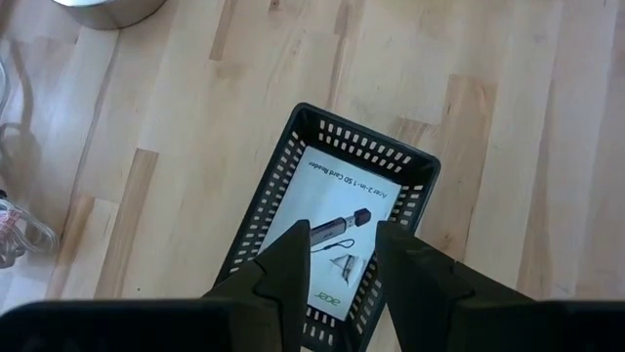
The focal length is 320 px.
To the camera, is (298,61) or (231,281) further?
(298,61)

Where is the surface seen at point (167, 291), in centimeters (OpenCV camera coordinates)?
(-12.8, 9.8, 27.2)

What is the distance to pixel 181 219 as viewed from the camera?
278 millimetres

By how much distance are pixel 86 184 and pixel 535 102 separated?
1.336 ft

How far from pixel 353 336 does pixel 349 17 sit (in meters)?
0.27

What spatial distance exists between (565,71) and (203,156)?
328 mm

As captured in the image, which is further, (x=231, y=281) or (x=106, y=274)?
(x=106, y=274)

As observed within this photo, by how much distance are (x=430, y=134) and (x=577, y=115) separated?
0.13 m

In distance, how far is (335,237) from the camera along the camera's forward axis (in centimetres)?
24.9

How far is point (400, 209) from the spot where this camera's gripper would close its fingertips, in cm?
13.9

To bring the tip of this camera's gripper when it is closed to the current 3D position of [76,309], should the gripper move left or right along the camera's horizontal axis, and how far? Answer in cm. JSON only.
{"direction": "left", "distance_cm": 3.6}

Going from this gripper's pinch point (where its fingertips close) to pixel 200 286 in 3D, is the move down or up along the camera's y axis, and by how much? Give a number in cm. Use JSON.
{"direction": "down", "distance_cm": 7.4}

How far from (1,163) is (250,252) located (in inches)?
10.11

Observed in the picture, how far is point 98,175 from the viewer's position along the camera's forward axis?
286 mm

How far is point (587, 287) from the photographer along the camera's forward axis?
0.839 feet

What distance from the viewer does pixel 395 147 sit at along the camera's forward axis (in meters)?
0.22

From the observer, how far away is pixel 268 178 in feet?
0.74

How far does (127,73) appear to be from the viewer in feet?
0.97

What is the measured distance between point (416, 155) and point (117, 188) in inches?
10.16

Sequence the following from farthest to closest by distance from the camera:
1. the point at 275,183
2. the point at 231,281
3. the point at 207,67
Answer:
the point at 207,67, the point at 275,183, the point at 231,281

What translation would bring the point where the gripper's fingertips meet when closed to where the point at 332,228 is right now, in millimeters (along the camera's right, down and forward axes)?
(3, 19, 138)

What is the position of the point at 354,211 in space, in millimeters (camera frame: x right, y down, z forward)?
(31, 26, 249)

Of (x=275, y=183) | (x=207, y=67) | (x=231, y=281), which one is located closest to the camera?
(x=231, y=281)

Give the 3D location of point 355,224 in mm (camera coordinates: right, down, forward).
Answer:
(32, 36, 249)

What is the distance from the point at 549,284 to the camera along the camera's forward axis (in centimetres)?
25.7

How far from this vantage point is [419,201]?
0.721 ft

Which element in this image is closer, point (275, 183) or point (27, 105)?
point (275, 183)
